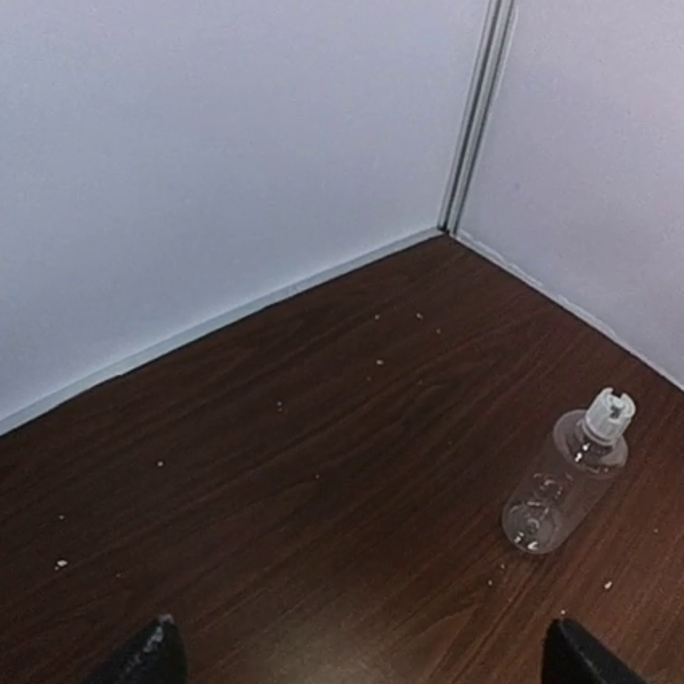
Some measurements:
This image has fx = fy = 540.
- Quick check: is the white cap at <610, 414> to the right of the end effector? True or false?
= True.
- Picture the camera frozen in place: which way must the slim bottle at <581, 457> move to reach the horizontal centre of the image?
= left
